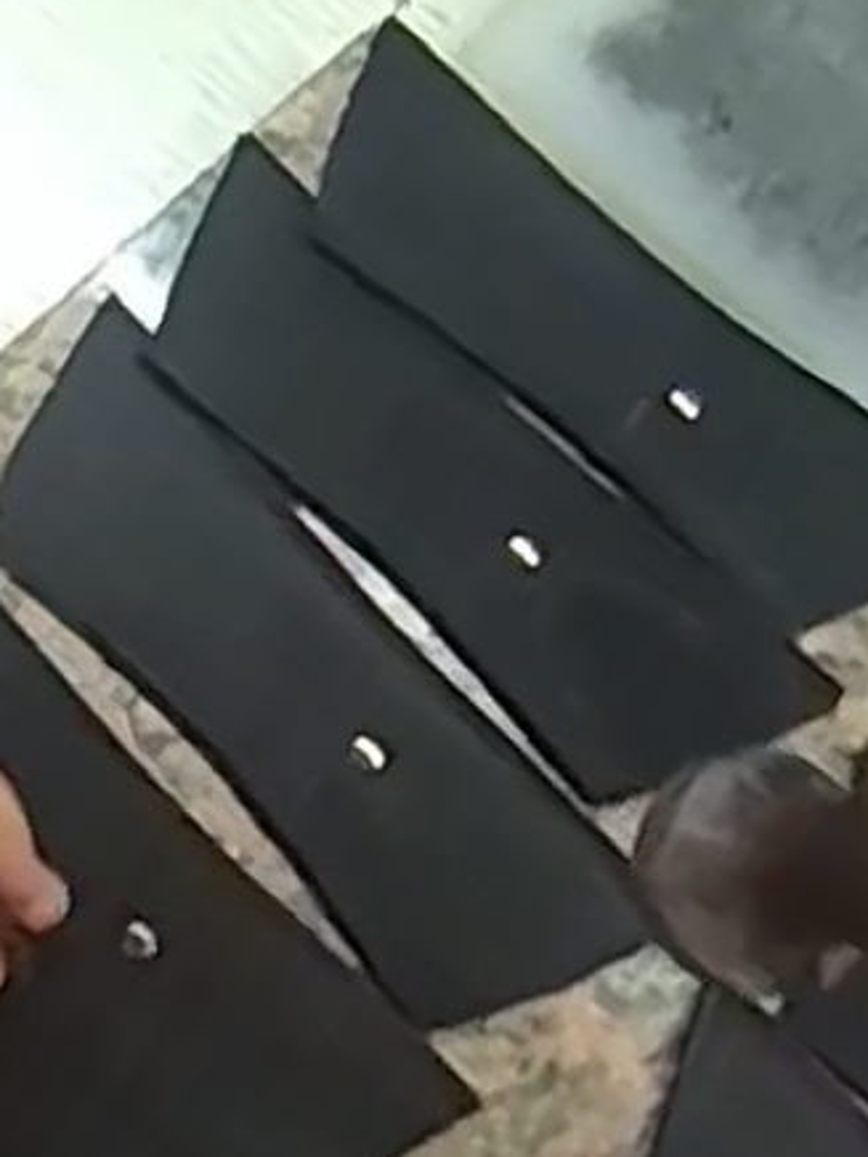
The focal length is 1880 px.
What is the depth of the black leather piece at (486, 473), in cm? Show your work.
Opposite edges: (213, 192), (759, 742)
Physical size ≈ 16.2 cm
Size in pixels = √((759 − 213)² + (742 − 192)²) = 775 px
Depth = focal length × physical size / size in pixels = 1880 × 16.2 / 775 = 39.3 cm
